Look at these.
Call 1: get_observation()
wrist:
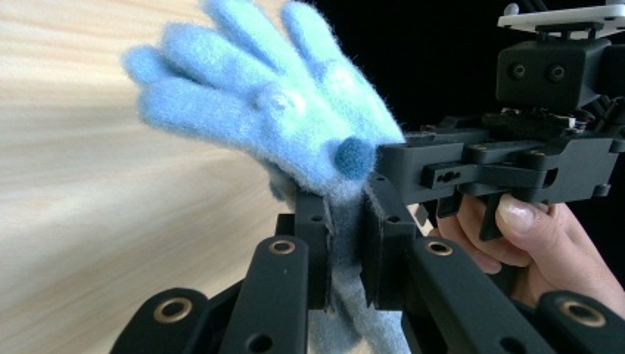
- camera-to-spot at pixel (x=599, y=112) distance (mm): 160
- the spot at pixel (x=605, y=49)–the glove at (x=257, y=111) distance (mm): 170
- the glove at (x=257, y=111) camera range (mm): 86
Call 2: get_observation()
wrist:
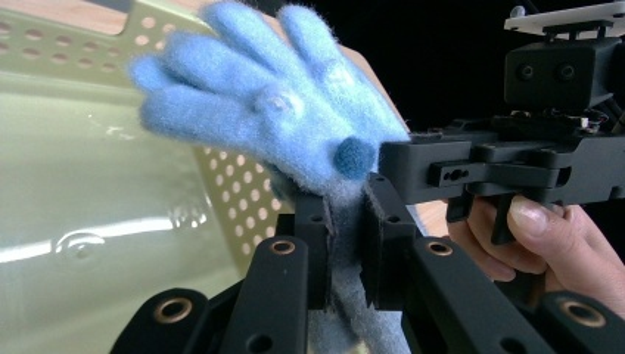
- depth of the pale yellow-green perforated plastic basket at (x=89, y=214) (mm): 205
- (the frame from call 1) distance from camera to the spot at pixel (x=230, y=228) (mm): 226
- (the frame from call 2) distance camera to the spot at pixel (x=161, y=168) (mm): 254
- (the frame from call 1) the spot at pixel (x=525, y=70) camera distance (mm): 173
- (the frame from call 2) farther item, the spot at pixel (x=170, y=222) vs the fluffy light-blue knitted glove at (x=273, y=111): spot at pixel (x=170, y=222)
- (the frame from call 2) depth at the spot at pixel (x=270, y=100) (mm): 87
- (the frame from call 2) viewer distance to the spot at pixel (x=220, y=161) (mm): 261
